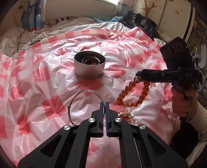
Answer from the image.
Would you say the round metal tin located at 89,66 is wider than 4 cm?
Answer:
Yep
